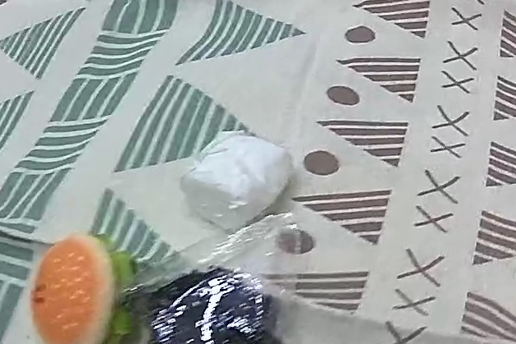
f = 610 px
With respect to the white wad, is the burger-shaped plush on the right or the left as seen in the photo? Left
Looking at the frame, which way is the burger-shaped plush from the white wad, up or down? Down
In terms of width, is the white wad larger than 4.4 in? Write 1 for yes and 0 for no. 0
